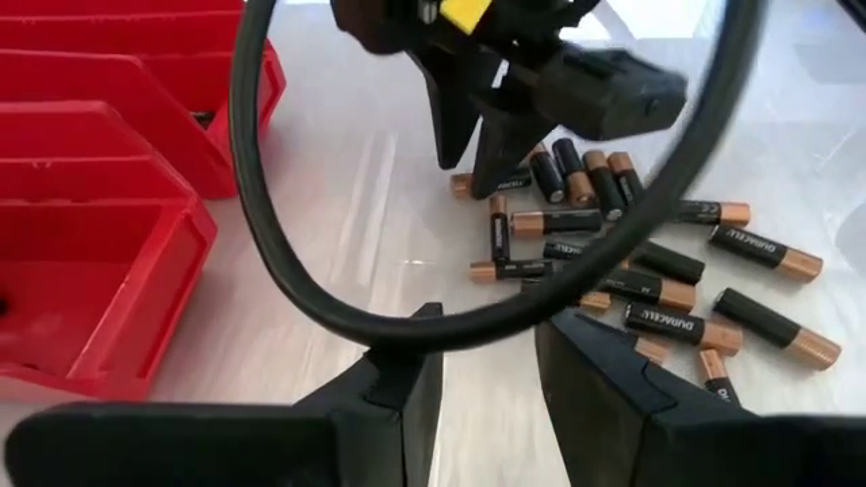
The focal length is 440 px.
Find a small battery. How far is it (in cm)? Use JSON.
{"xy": [786, 333], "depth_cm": 19.3}
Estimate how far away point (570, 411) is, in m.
0.08
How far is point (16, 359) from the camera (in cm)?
21.7
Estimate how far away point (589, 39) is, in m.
0.36
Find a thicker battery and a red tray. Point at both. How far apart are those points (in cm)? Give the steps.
Thicker battery: at (533, 223), depth: about 23.9 cm
Red tray: at (110, 234), depth: about 22.7 cm
Gap in the image plane: about 22.4 cm
Depth gap = 23.9 - 22.7 = 1.2 cm
Straight-line distance = sqrt(gap in the image plane^2 + depth gap^2) = sqrt(22.4^2 + 1.2^2) = 22.4 cm
